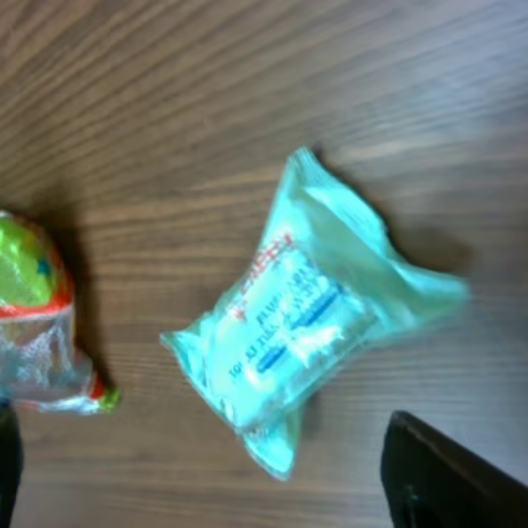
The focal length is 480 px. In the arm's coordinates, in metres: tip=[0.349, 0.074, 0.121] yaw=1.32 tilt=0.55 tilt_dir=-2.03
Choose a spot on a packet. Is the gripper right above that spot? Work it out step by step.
Packet: at (329, 295)
Spot straight below the gripper: (335, 287)
Gap right in the image ≈ -0.002 m
Gap up in the image ≈ -0.004 m
Image right, in the arm's axes = (cos(yaw), sin(yaw)) = (cos(1.32), sin(1.32)) = (0.248, 0.969)
Image up, in the arm's axes = (-sin(yaw), cos(yaw)) = (-0.969, 0.248)
Move = gap right * image right + gap up * image up = -0.002 * (0.248, 0.969) + (-0.004) * (-0.969, 0.248) = (0.003, -0.003) m
Goal = tip + move = (0.349, 0.074) + (0.003, -0.003) = (0.352, 0.071) m
Length of the move = sqrt(0.003^2 + (-0.003)^2) = 0.004 m
Lined up (within 0.02 m)? 0.004 < 0.02, so yes
